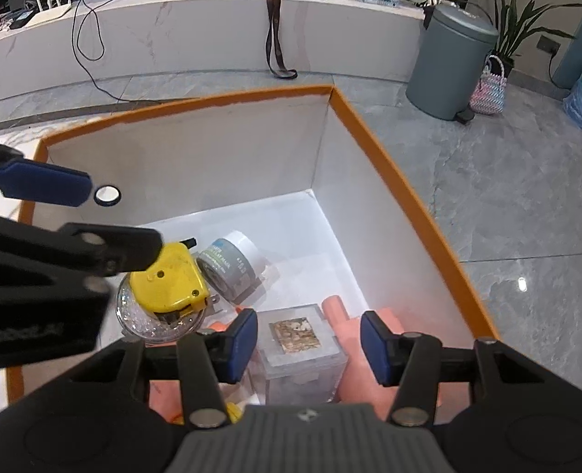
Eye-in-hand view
Compare pixel (x=393, y=105) with pixel (x=30, y=163): which one is closer to the camera?
pixel (x=30, y=163)
Distance of pixel (x=532, y=137) from the lens, in centimeters? Digits only.
118.5
How far is pixel (x=426, y=37) from where the picture was taken, in centimeters? Digits only.
99.4
